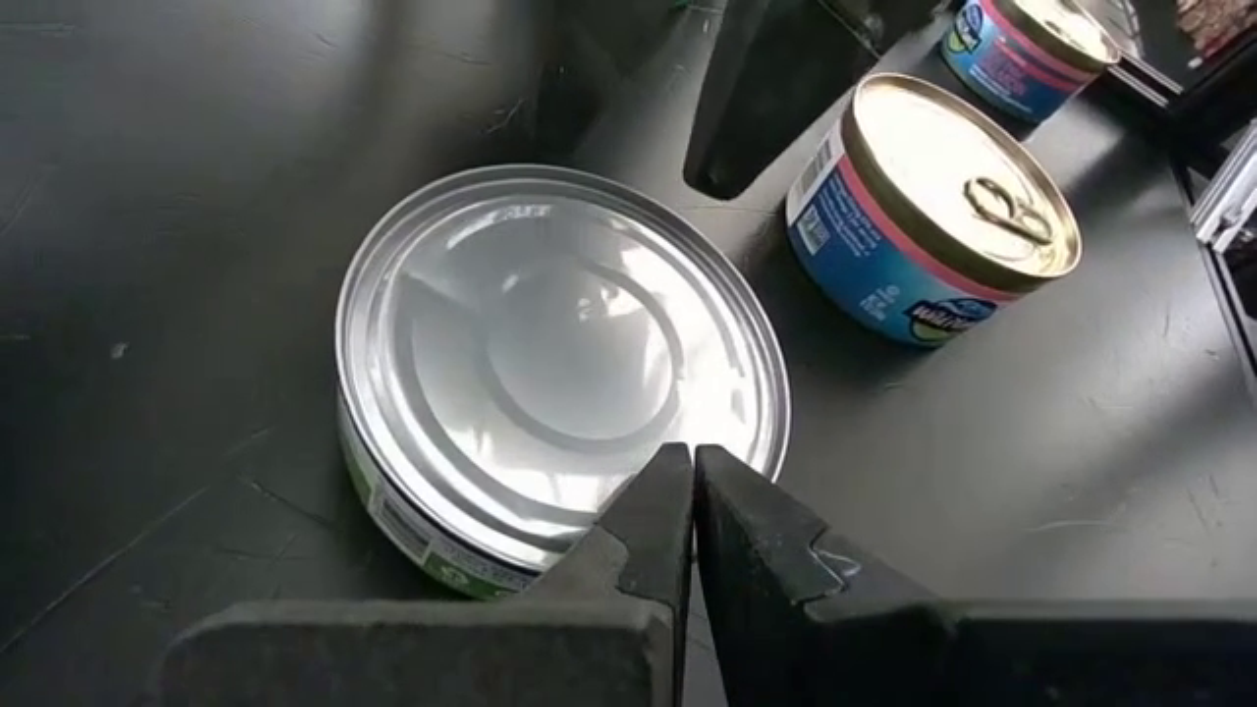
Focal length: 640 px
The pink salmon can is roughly 7.2 centimeters across.
